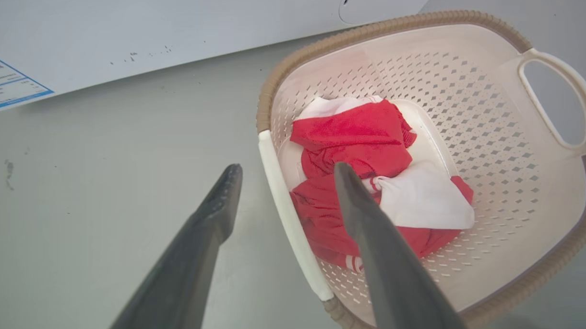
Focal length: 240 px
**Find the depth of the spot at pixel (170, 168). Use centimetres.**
~32.5 centimetres

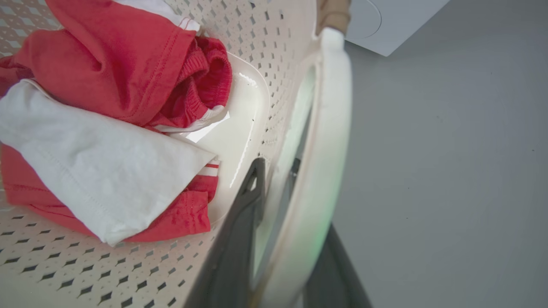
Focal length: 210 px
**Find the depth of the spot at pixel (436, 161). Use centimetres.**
~44.6 centimetres

